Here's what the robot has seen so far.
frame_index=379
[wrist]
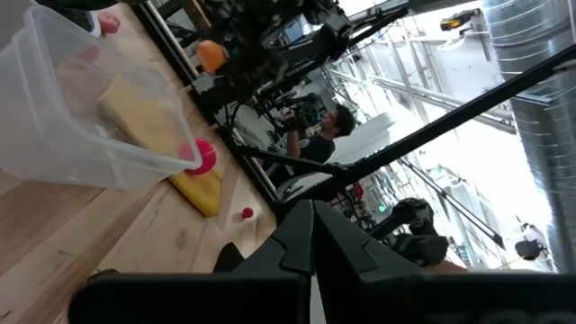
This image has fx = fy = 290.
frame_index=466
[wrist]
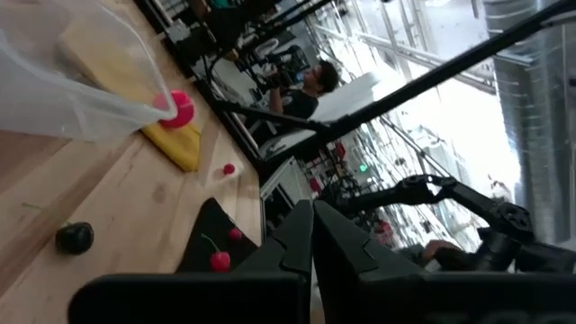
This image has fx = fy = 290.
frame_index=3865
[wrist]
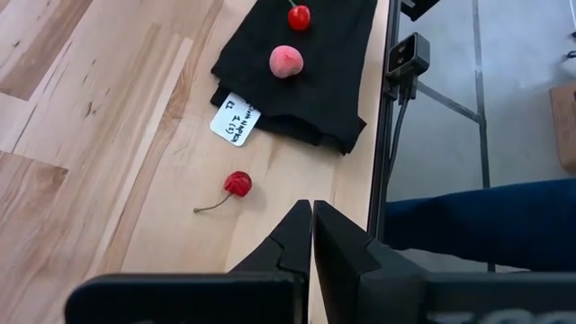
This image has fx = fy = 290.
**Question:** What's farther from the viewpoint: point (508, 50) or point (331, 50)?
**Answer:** point (508, 50)

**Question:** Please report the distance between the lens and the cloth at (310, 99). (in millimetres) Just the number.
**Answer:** 301

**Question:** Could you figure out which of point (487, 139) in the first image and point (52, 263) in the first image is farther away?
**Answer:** point (487, 139) in the first image

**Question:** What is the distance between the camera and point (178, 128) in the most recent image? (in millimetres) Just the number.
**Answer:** 259

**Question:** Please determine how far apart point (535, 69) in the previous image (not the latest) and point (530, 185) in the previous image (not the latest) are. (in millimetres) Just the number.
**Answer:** 1098

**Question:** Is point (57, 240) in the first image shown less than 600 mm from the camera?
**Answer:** yep

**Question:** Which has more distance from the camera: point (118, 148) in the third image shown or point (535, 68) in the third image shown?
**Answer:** point (535, 68) in the third image shown

